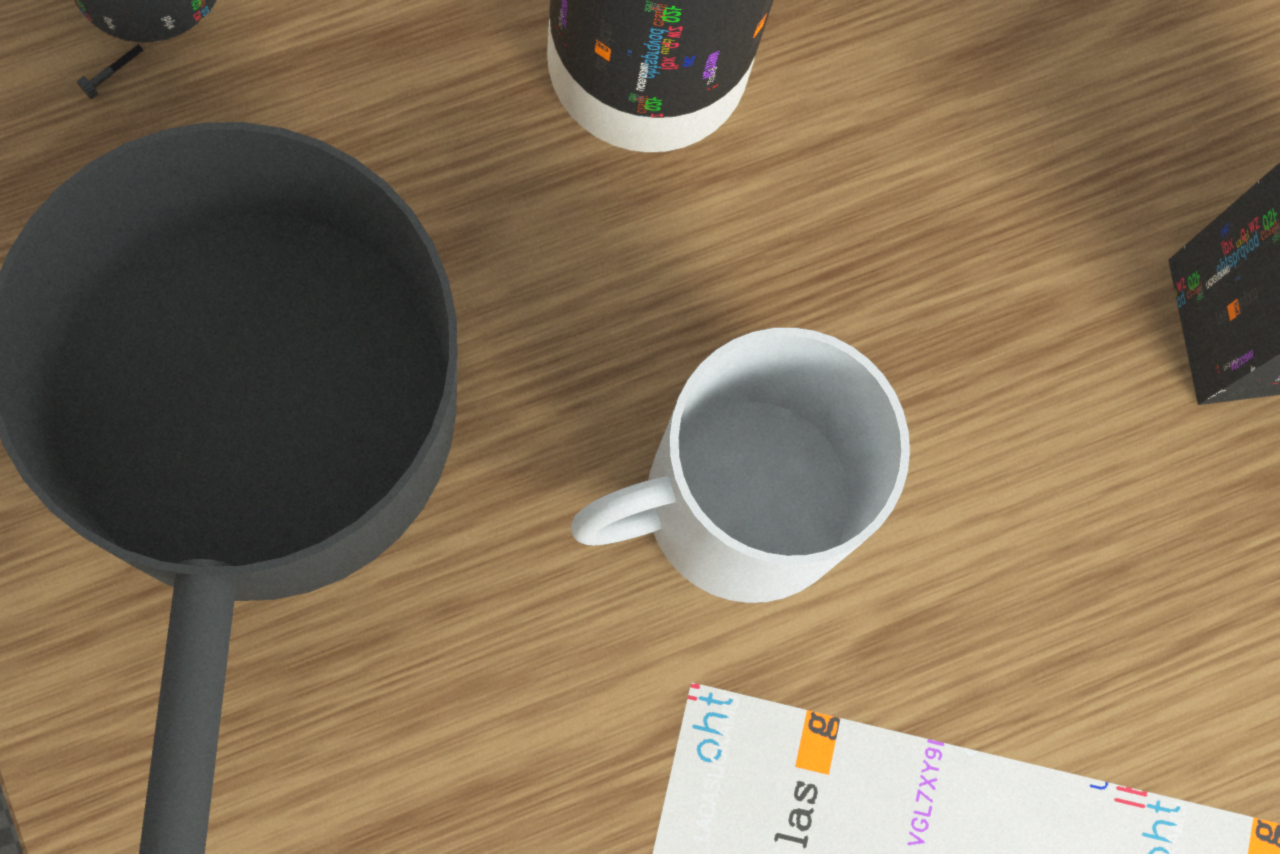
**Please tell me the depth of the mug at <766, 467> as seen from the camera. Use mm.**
795

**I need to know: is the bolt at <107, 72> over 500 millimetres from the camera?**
yes

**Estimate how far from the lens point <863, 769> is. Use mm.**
775

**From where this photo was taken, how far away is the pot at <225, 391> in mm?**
786

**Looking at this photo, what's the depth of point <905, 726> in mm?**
780

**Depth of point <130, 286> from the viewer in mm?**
792

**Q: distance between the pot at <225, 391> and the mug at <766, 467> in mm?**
224

